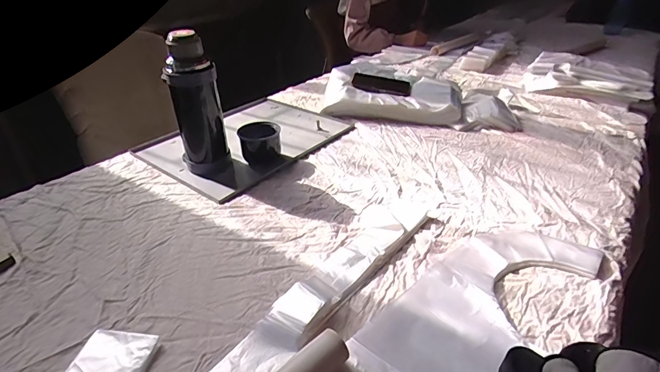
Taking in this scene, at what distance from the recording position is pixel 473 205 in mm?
689

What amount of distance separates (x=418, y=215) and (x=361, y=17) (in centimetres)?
135.9

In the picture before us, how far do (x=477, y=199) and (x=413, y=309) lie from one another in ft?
0.99

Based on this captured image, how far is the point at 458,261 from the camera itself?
55.5cm

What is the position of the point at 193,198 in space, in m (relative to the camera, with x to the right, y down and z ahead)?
(-0.259, 0.023, 0.723)

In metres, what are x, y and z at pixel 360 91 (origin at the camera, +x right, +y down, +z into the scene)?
(0.082, -0.255, 1.039)

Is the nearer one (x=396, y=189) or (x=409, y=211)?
(x=409, y=211)

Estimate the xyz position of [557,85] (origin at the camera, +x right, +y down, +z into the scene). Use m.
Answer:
(0.669, -0.295, 1.129)

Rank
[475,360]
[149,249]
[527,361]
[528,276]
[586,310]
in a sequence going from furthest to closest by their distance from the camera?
[149,249] → [528,276] → [586,310] → [475,360] → [527,361]

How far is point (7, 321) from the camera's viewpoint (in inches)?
19.38

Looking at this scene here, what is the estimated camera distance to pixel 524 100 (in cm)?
111.2

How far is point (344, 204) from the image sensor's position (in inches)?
27.70

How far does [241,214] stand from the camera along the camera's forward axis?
0.68 metres

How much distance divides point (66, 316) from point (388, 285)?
42.8 centimetres

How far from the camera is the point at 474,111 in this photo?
97.2cm

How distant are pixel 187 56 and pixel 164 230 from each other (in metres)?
0.31

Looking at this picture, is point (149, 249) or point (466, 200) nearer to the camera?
point (149, 249)

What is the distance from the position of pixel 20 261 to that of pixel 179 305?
28.1 centimetres

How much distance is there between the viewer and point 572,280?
53.6 cm

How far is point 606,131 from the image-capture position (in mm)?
928

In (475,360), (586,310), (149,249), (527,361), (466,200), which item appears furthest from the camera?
(466,200)

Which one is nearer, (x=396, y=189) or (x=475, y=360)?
(x=475, y=360)

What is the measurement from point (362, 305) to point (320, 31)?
1652mm
